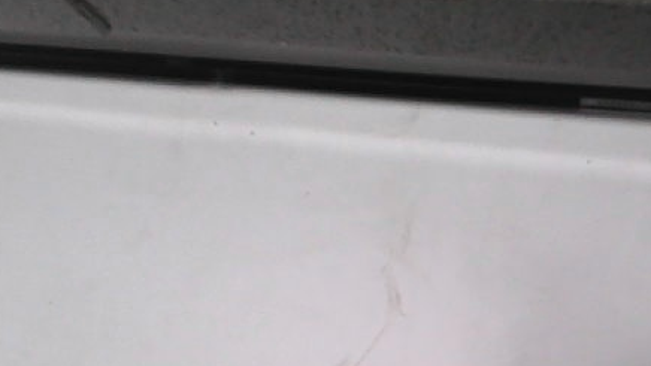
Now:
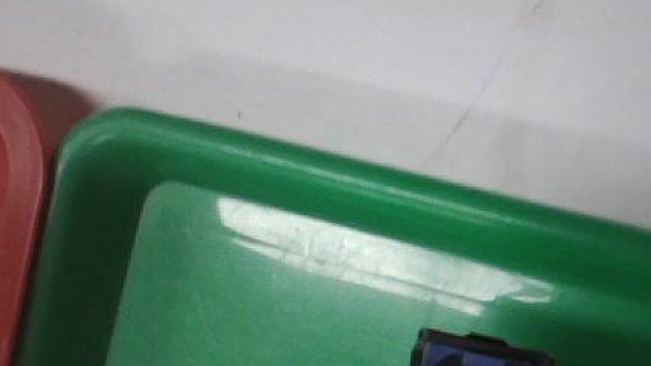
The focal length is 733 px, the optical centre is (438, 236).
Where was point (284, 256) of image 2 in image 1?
out of view
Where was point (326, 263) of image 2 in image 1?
out of view
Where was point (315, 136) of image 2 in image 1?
out of view
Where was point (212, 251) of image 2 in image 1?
out of view
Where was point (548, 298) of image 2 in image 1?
out of view
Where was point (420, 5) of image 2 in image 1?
out of view
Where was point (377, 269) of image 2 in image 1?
out of view
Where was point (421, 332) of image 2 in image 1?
out of view
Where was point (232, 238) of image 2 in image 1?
out of view
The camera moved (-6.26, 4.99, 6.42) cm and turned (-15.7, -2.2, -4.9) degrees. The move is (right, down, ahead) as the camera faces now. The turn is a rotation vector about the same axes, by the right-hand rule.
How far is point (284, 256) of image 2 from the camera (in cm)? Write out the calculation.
Same point in image 1: out of view, so can't triangulate
Estimated depth: about 24.2 cm
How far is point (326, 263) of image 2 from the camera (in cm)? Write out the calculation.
Same point in image 1: out of view, so can't triangulate
Estimated depth: about 23.9 cm
